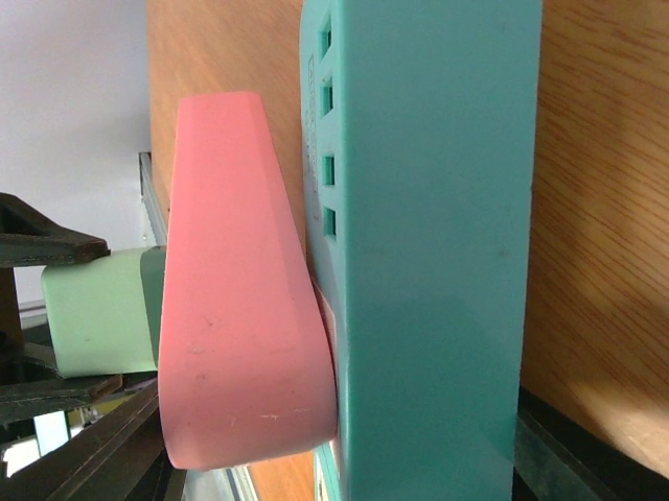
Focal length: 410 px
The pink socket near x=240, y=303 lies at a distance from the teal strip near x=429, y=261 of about 0.04 m.
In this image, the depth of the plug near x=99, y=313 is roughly 0.13 m.
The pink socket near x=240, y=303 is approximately 0.03 m in width.
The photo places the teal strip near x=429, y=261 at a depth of 0.06 m.
